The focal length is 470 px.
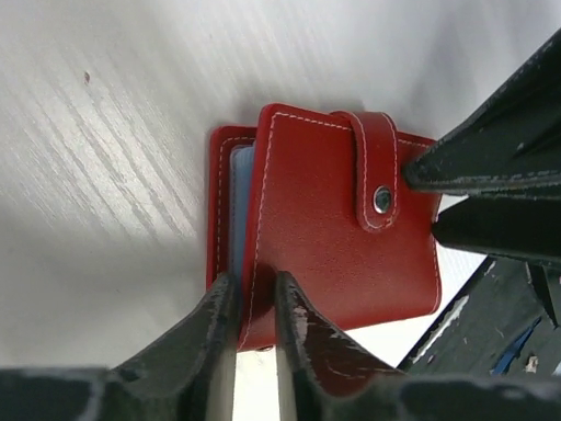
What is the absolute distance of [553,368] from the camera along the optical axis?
1.003 ft

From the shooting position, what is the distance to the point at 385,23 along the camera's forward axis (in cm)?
18.6

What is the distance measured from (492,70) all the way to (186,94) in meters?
0.16

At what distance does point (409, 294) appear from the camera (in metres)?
0.19

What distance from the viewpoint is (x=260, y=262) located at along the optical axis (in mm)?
141

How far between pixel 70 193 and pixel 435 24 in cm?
16.2

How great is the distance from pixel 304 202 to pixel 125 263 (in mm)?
57

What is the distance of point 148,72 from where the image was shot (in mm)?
134

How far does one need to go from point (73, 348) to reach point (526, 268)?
0.24m

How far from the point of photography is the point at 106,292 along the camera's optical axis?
0.442 feet

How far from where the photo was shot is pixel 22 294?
0.12 m

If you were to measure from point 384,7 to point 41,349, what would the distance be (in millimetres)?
167

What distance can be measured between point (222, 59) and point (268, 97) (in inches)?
0.79

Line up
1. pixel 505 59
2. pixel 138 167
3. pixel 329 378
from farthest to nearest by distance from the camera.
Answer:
pixel 505 59 > pixel 138 167 > pixel 329 378

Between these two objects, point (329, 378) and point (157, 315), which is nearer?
point (329, 378)

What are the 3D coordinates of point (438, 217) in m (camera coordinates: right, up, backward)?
(0.065, -0.003, -0.197)

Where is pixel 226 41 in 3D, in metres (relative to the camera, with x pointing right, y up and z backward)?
(-0.017, 0.052, -0.148)

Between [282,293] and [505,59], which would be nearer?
[282,293]

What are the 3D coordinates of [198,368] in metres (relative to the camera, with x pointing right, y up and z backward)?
(-0.013, -0.025, -0.075)

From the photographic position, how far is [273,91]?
16.0cm

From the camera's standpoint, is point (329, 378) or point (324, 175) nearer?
point (329, 378)

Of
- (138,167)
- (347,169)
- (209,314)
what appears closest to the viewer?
(209,314)

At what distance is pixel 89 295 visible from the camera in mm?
132
